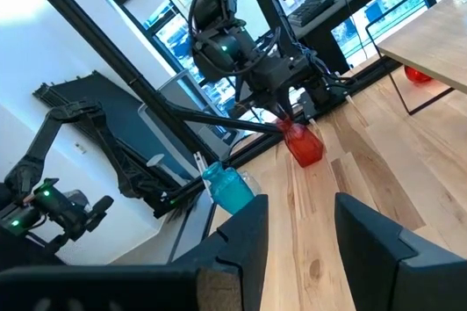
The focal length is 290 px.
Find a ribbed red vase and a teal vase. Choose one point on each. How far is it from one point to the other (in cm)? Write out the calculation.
Ribbed red vase: pixel (302, 142), depth ~ 58.3 cm
Teal vase: pixel (226, 184), depth ~ 54.3 cm
Gap in the image plane ~ 17.0 cm
Depth gap = 58.3 - 54.3 = 4.0 cm
Distance = sqrt(gap in the image plane**2 + depth gap**2) = sqrt(17.0**2 + 4.0**2) = 17.5 cm
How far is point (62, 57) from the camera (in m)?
3.069
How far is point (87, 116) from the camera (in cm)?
79.4
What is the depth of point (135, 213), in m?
3.199
